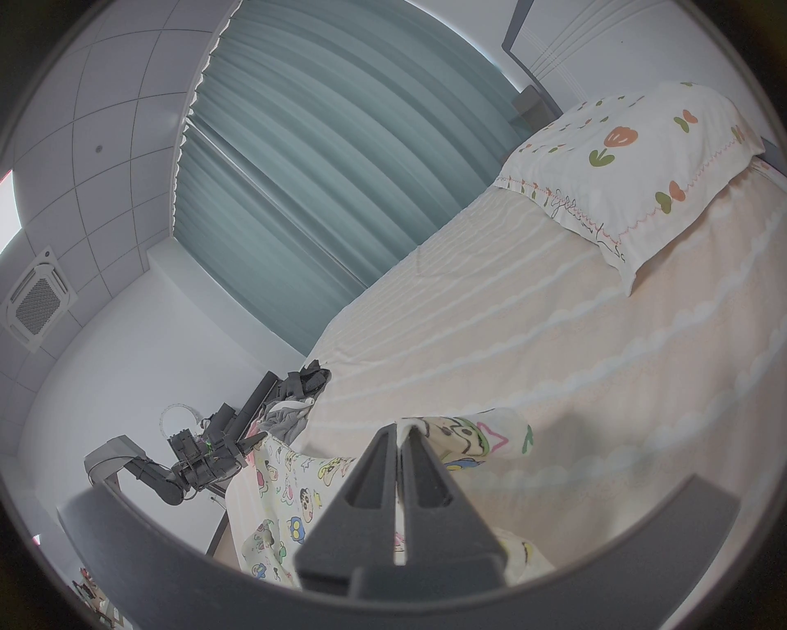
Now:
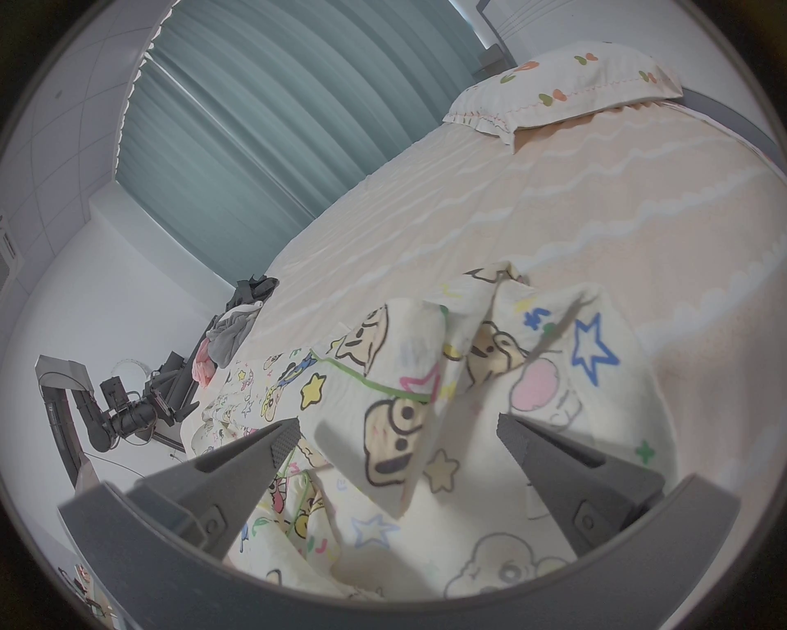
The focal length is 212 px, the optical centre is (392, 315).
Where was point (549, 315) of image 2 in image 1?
moved
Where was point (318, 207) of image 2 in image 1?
[366, 274]
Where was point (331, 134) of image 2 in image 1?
[374, 201]
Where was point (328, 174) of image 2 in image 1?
[375, 241]
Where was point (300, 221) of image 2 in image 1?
[350, 288]
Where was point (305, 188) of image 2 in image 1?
[353, 255]
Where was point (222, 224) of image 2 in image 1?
[274, 287]
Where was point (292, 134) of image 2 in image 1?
[336, 203]
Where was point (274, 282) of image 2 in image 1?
[326, 375]
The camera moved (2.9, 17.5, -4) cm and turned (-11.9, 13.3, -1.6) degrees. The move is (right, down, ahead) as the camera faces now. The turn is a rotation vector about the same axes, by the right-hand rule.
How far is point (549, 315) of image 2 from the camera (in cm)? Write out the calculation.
Match in image 1: it moved, so can't triangulate
Estimated depth ~ 7.4 cm
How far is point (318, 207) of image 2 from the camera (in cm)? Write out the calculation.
Match in image 1: (366, 274)
Lens distortion: too large to triangulate
Estimated depth ~ 150.7 cm
